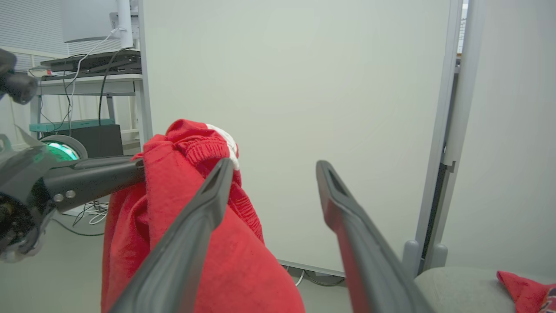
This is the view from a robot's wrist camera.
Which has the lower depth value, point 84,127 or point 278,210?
Point 278,210
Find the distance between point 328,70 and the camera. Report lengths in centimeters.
~61.4cm
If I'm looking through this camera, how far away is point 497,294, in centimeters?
~31.6cm
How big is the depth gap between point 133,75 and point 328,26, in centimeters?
~28.4cm
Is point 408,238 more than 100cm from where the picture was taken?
No
